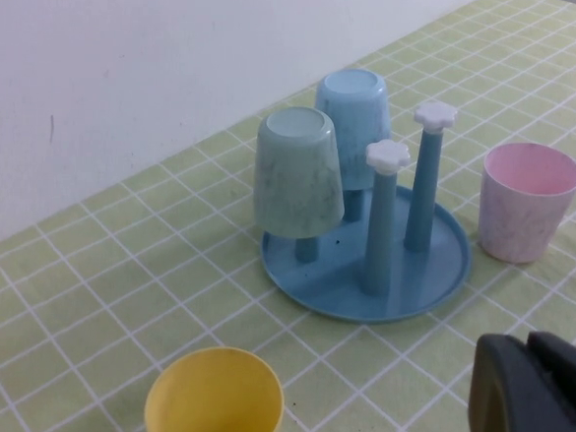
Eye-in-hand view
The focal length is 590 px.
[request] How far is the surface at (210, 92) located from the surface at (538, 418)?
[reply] 64.1 centimetres.
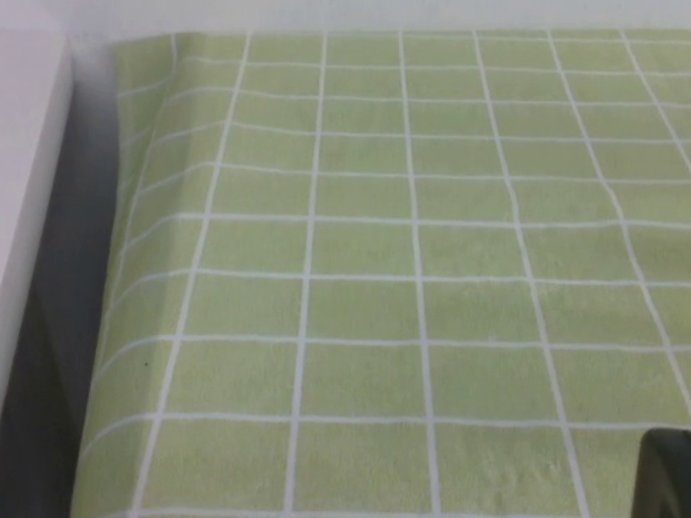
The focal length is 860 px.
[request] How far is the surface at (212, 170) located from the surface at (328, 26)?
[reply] 18.2 centimetres.
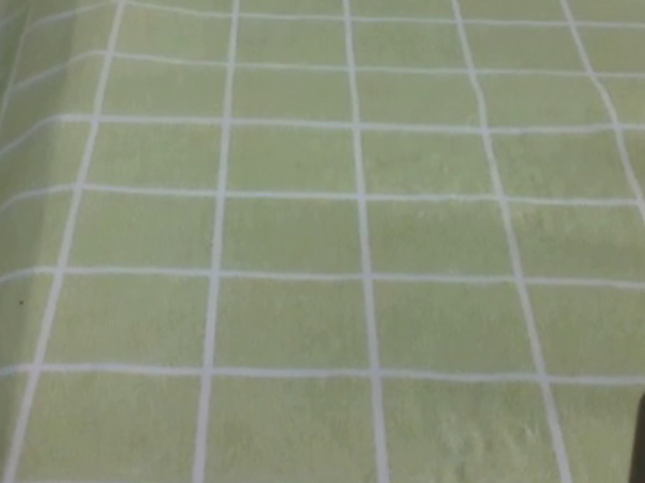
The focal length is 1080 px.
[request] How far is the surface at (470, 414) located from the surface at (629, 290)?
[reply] 7.7 centimetres.
